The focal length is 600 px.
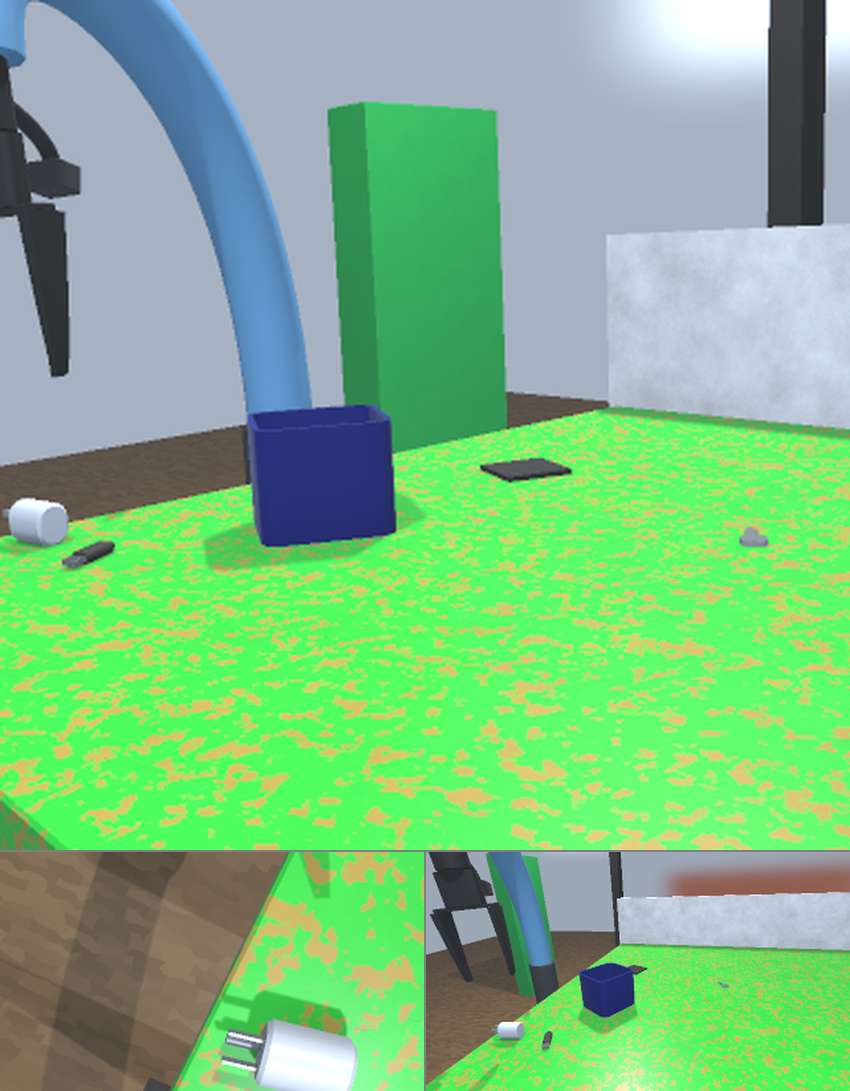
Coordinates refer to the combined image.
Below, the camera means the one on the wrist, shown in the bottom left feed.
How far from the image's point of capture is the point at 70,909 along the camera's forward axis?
1.027m

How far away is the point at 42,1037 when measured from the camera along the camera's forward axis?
1.067 meters

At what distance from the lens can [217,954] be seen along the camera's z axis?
40.33 inches

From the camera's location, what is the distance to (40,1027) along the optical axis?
1.064 m

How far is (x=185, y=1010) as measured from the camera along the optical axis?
1.044m

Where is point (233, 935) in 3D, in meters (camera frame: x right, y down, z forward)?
(0.037, -0.059, 1.017)

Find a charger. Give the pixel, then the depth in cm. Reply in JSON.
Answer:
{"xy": [298, 1060], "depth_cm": 24.5}

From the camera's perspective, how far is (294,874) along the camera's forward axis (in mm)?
265

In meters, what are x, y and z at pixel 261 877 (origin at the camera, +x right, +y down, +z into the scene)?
(0.082, -0.154, 0.998)

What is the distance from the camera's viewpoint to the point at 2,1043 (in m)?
1.073

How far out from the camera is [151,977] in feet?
3.406
